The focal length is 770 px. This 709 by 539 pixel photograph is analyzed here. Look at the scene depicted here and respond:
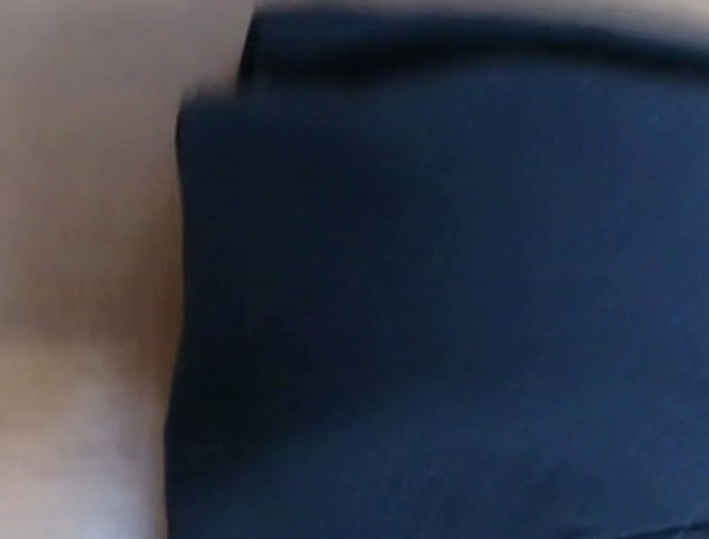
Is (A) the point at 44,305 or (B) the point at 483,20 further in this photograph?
(B) the point at 483,20

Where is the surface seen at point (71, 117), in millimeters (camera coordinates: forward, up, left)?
(143, 32, 56)

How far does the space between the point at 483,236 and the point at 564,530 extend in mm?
74

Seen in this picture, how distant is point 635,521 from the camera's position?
0.591ft

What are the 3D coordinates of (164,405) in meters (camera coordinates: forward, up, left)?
(0.148, -0.026, 0.038)

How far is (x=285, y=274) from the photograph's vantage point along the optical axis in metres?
0.154

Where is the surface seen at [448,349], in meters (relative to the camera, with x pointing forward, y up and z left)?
(0.165, -0.017, -0.020)

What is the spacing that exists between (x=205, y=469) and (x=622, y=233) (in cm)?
11.2

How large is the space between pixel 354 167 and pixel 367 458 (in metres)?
0.061

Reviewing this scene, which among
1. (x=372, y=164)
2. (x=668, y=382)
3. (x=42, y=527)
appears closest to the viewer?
(x=42, y=527)

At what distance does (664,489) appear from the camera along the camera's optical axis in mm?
183

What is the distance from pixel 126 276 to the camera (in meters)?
0.146

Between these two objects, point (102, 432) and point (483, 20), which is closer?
point (102, 432)

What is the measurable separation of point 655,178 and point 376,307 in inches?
3.21

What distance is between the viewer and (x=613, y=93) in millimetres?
178

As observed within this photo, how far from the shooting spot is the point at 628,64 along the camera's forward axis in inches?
7.15

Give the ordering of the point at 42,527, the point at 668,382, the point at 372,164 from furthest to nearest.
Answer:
the point at 668,382 → the point at 372,164 → the point at 42,527

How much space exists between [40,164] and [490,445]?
0.374 ft

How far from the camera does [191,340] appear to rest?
0.488ft

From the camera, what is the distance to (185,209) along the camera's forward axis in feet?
0.489

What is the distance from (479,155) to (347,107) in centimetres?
3.1

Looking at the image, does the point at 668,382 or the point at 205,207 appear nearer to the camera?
the point at 205,207

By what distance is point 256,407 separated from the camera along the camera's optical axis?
152 mm
